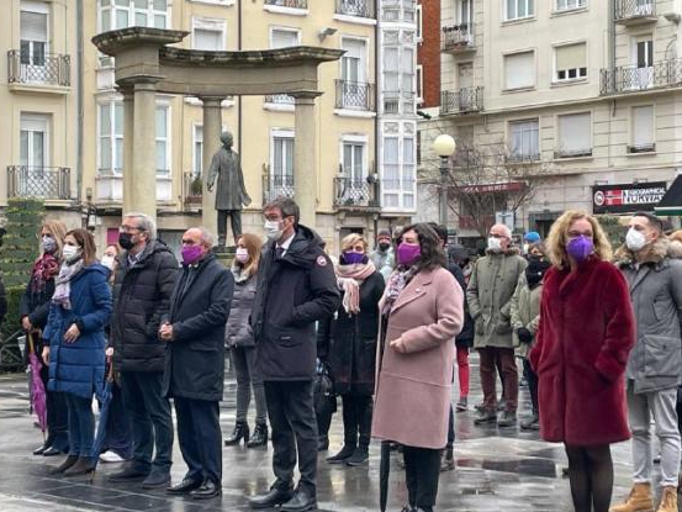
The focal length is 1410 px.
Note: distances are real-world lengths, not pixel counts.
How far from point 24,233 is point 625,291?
60.1 feet

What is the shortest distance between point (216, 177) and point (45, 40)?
64.1 feet

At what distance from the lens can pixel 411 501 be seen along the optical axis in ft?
30.1

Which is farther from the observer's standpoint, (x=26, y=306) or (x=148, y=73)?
(x=148, y=73)

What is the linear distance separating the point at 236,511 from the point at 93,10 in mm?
33379

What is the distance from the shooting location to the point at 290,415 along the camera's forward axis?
992 centimetres

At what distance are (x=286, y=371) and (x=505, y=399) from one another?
219 inches

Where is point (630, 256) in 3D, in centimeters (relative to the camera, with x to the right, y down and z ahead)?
(198, 0, 963)

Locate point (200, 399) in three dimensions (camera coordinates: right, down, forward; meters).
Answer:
(-1.02, 1.04, 10.32)

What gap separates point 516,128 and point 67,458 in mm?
41248

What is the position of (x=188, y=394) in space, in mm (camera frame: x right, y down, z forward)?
(-1117, 1009, 10344)

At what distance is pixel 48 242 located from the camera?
12.2 metres

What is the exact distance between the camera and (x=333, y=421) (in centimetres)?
1498

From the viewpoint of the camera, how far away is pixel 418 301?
9.17 meters

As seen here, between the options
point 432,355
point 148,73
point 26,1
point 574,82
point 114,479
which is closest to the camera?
point 432,355

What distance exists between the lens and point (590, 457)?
8.14 meters

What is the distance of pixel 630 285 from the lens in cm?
964

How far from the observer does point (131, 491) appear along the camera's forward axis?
10.7 meters

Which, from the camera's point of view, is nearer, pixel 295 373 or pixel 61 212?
pixel 295 373

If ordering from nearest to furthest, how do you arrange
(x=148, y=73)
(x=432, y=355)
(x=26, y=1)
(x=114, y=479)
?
1. (x=432, y=355)
2. (x=114, y=479)
3. (x=148, y=73)
4. (x=26, y=1)

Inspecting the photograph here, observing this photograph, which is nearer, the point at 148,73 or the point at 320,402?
the point at 320,402

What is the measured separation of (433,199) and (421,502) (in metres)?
45.6

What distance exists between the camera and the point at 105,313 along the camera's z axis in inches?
453
